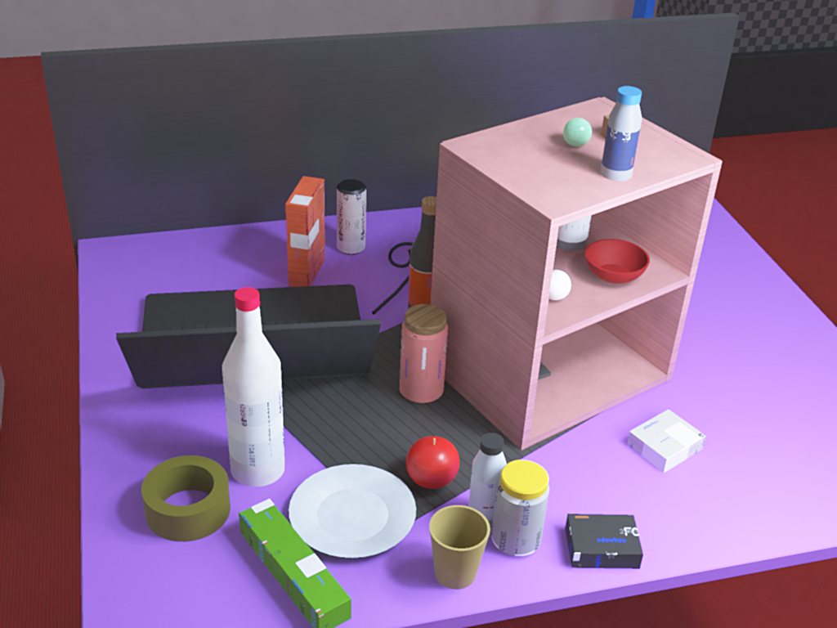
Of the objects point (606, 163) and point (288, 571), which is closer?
point (288, 571)

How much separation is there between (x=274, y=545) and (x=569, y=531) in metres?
0.388

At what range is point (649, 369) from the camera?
1.729 metres

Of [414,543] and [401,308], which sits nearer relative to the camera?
[414,543]

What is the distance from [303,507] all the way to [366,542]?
104mm

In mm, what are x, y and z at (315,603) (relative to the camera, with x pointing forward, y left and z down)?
(1296, 123, 348)

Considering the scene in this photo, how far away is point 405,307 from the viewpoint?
6.128 feet

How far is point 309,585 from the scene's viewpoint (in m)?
1.318

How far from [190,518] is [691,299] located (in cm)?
98.7

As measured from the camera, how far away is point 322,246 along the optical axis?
6.370ft

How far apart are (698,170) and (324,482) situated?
0.672 metres

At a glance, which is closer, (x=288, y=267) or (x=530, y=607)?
(x=530, y=607)

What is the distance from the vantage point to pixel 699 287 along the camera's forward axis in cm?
195.5

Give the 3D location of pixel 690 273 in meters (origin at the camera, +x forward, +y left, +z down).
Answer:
(1.603, -0.404, -0.060)

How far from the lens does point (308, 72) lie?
192.1 cm

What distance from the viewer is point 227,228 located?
2.052m

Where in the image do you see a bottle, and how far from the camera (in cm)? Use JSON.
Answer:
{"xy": [622, 136], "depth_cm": 140.4}

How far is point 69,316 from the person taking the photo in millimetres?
3221
